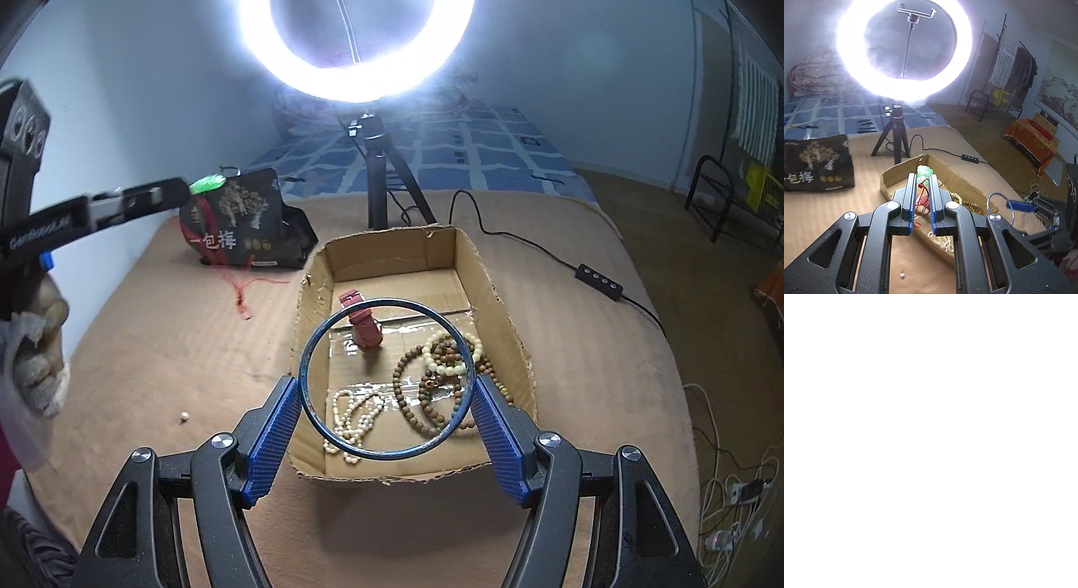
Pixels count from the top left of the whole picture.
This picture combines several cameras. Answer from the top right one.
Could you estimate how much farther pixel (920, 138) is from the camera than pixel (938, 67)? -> 29.6 cm.
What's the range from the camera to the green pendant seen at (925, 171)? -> 12.9 cm.
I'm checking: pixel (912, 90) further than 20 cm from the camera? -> Yes.
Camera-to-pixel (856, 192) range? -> 29.2 cm.
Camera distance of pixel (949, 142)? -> 58.1 cm.
